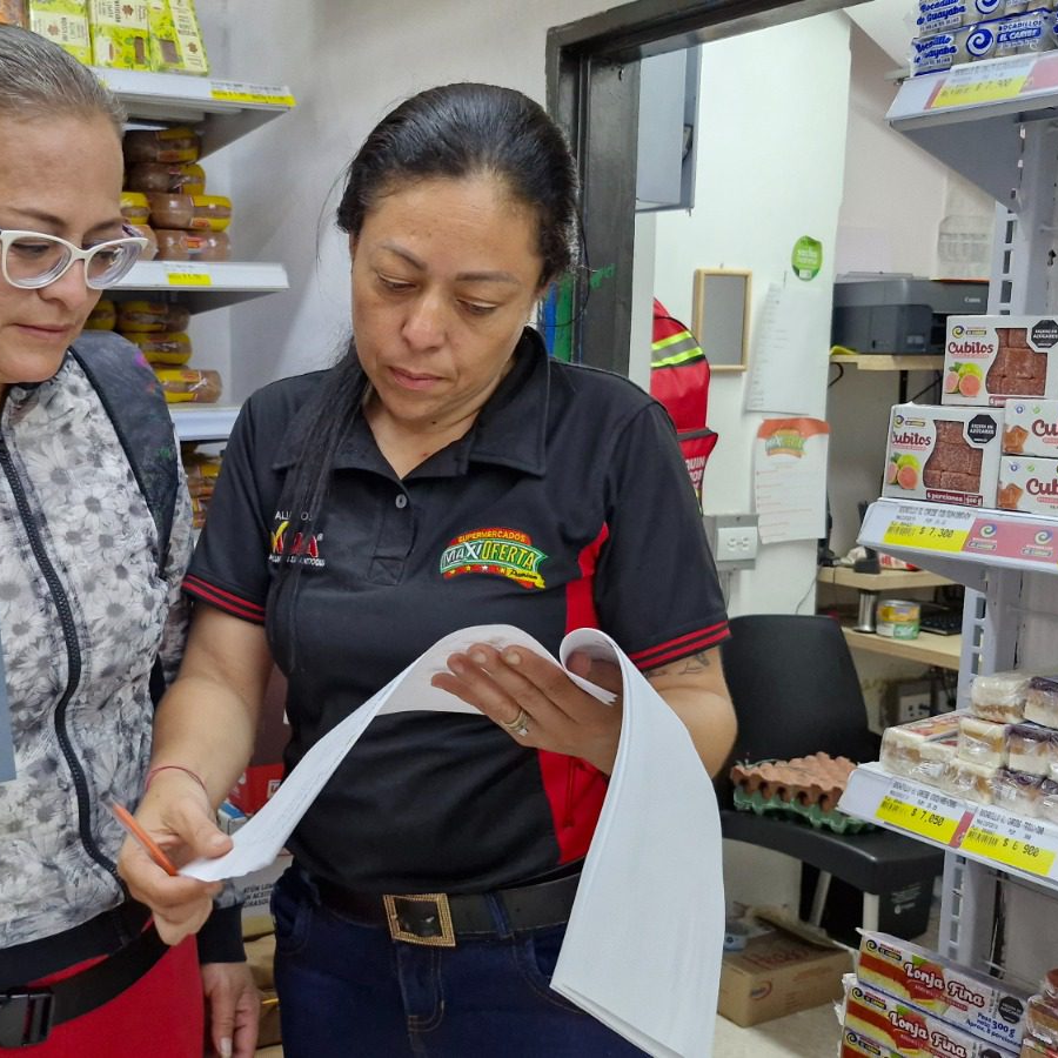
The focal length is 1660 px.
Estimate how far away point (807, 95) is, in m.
3.04
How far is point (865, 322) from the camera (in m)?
3.15
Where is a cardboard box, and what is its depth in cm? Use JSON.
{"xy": [941, 989], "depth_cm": 162.4}
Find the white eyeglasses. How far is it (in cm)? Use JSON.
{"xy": [49, 250], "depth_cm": 103.7}
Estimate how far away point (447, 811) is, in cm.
112.0
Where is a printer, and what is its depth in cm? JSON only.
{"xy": [902, 312], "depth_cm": 308.2}
